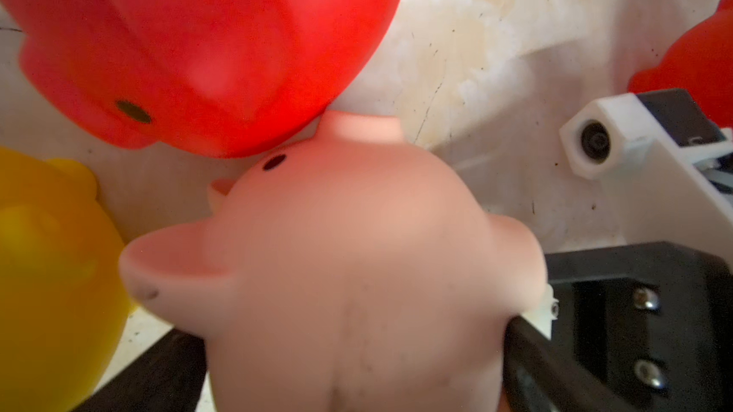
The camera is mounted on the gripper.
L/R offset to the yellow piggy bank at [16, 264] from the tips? left by 76 millimetres
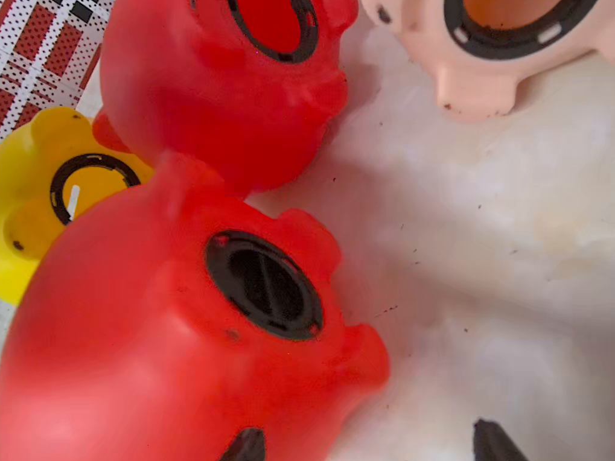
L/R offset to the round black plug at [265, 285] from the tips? left by 30 millimetres
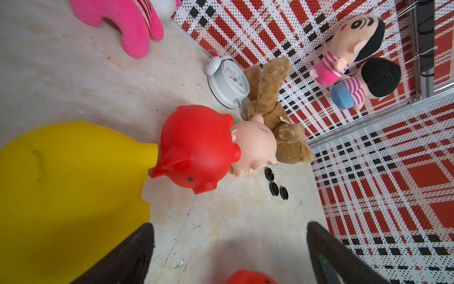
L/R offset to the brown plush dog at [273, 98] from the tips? right by 115 millimetres
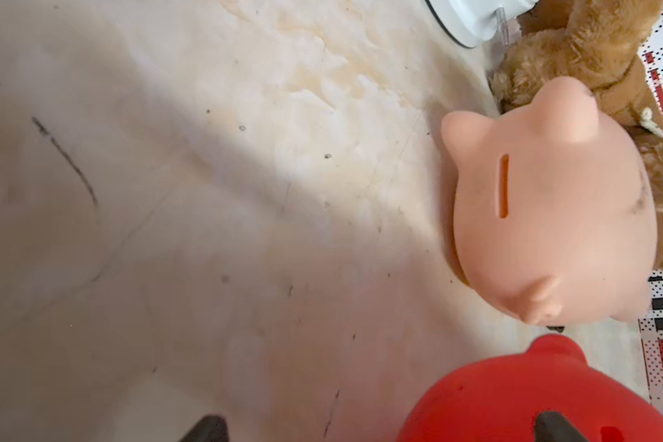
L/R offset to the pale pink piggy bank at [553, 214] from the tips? right by 78 millimetres
